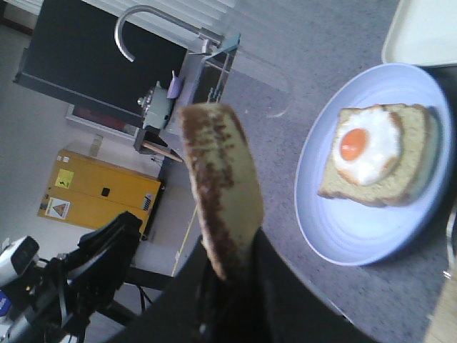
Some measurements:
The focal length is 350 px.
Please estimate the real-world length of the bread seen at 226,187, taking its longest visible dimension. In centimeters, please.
4.9 centimetres
